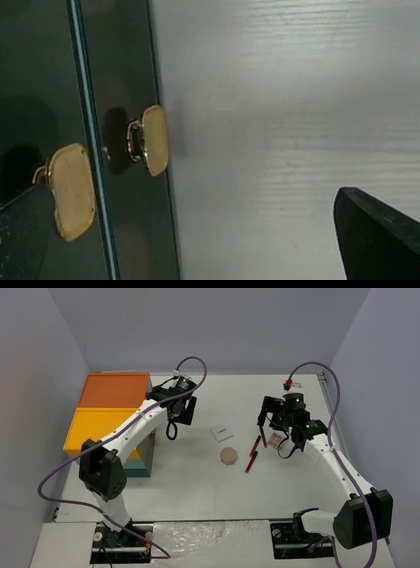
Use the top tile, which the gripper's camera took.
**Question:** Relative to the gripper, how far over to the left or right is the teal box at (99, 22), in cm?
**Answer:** 5.0 cm to the left

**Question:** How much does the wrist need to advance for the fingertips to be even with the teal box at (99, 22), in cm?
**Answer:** About 11.4 cm

